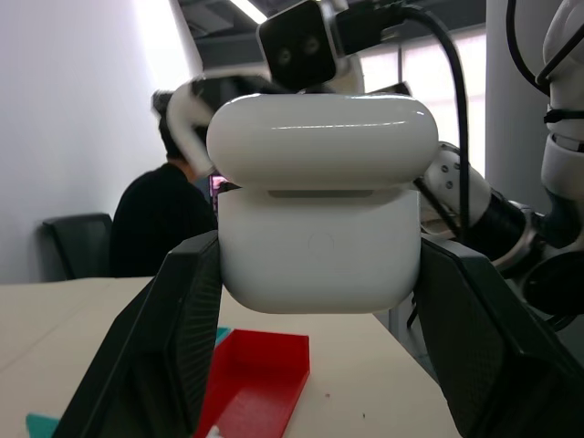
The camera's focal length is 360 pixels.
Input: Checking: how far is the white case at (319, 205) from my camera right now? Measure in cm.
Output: Its depth is about 8.6 cm.
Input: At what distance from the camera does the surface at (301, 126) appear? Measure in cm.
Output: Close to 7.5 cm.
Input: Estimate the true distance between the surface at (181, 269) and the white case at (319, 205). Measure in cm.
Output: Approximately 3.5 cm.
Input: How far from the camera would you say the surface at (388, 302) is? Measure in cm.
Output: 8.5 cm or so.
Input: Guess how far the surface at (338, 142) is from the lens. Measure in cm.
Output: I'd estimate 7.4 cm.
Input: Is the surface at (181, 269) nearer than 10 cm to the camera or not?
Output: yes
